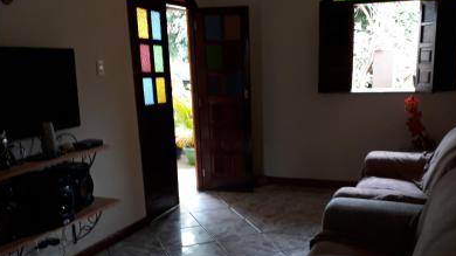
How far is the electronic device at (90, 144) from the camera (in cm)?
300.8
